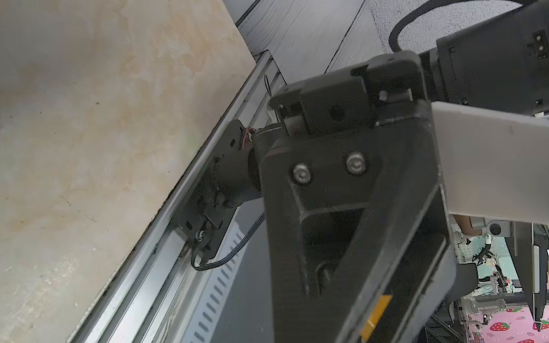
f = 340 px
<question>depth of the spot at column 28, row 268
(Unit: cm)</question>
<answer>27.5 cm.</answer>
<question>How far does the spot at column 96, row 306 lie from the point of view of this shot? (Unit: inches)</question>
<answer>12.4 in.</answer>
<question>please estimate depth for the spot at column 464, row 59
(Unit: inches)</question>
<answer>6.7 in.</answer>
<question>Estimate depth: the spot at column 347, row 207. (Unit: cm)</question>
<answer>12.0 cm.</answer>
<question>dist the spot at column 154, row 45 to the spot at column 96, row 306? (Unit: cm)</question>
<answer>27.5 cm.</answer>
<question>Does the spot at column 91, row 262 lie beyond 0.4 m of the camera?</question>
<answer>No.</answer>
